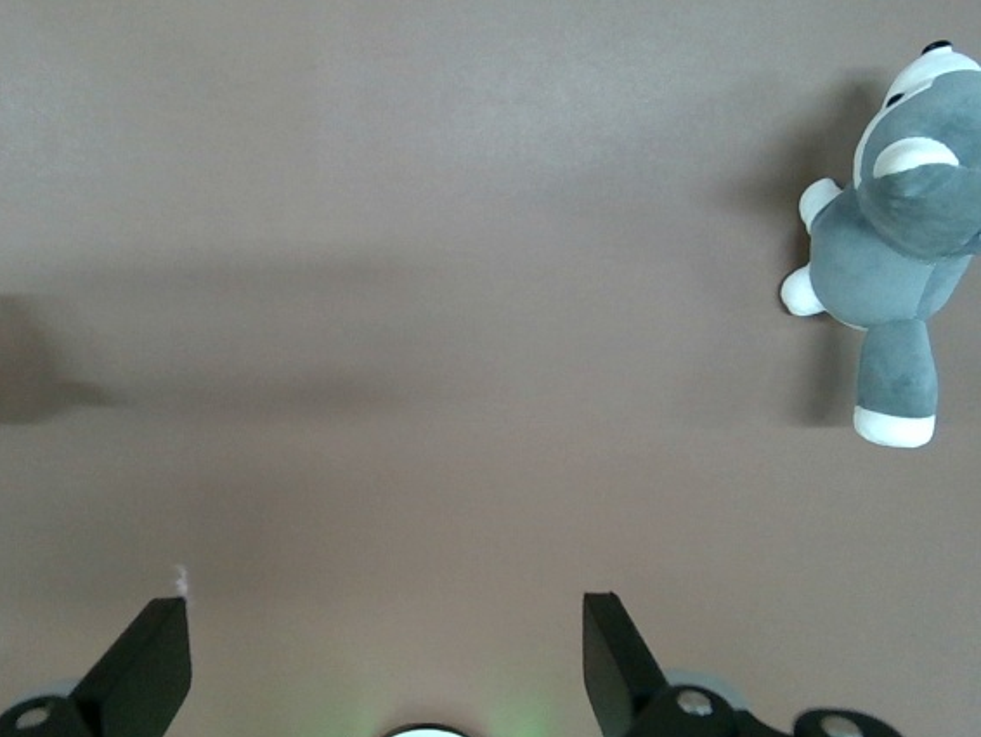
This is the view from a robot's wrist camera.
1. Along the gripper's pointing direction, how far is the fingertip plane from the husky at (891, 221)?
about 11 inches
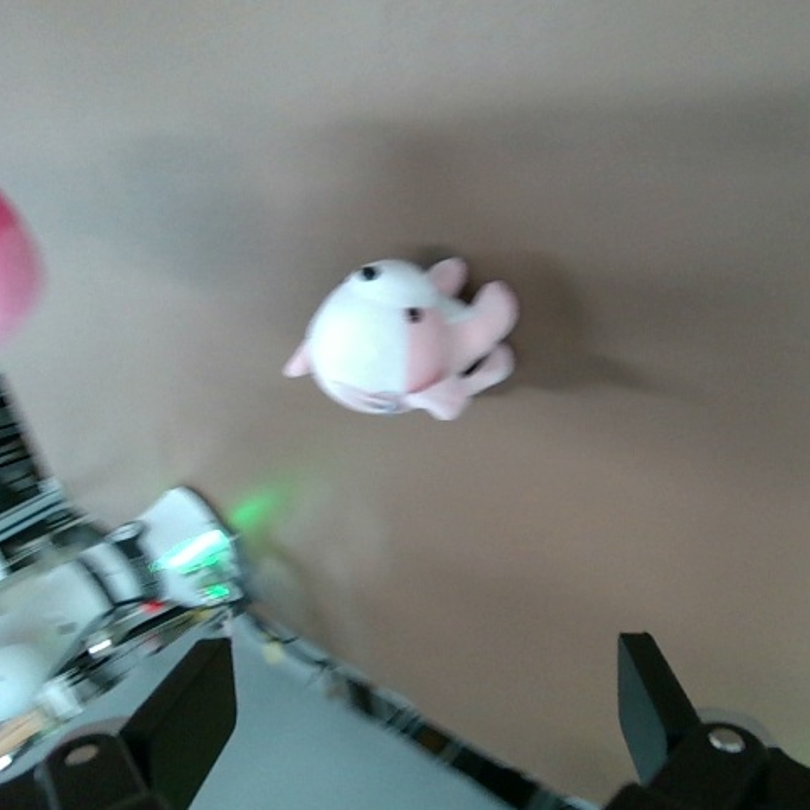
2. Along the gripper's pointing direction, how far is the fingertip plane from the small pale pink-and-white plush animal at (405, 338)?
about 12 inches
